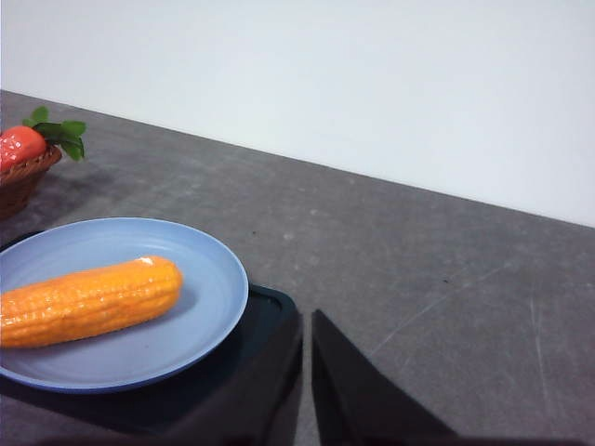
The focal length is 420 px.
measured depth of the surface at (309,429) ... 27.9 cm
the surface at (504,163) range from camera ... 67.8 cm
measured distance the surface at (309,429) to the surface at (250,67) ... 57.6 cm
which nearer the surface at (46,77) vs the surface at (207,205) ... the surface at (207,205)
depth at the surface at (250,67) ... 69.1 cm
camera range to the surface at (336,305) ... 40.0 cm
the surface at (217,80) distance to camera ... 71.0 cm
